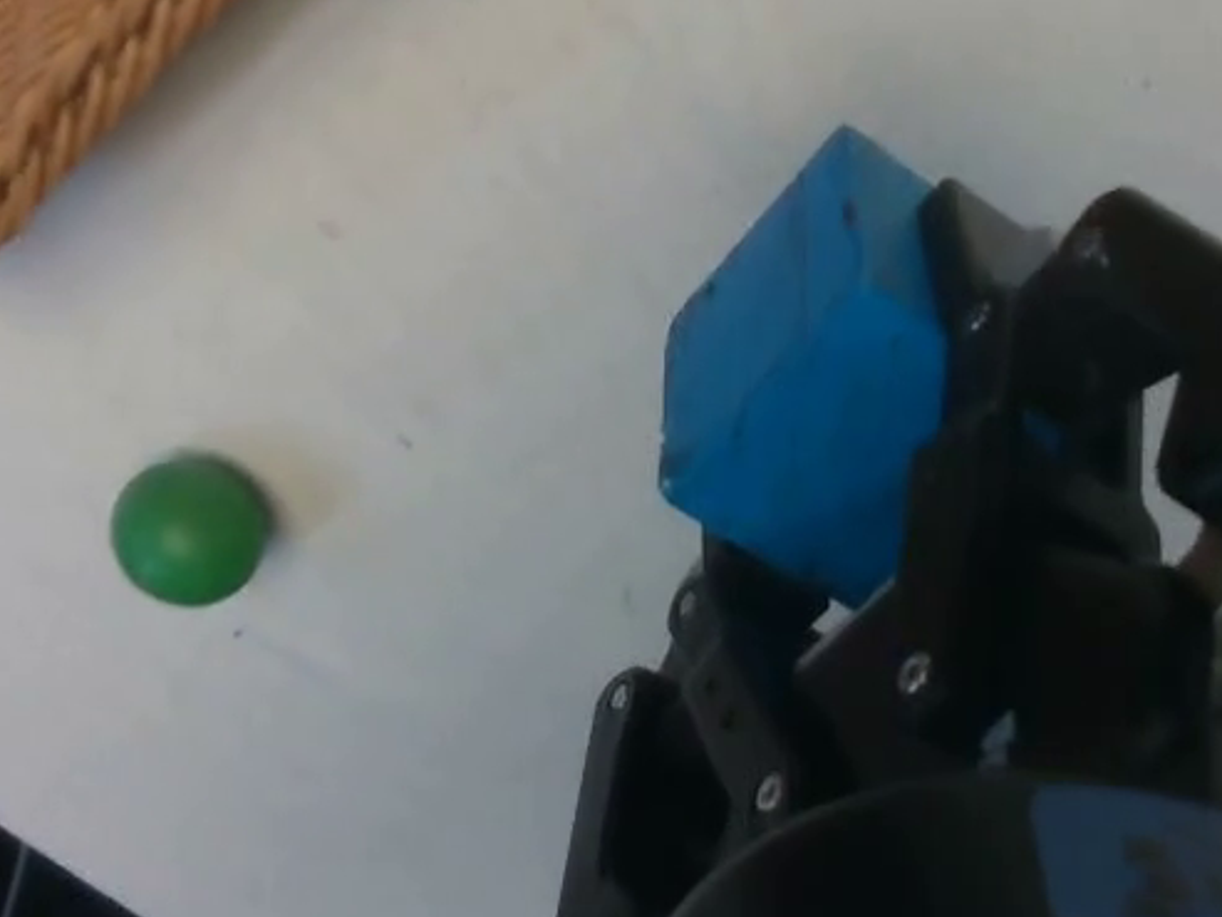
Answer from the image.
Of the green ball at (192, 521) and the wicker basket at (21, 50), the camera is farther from the green ball.
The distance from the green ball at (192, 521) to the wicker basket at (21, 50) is 14 centimetres.
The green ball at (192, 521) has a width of 4 centimetres.
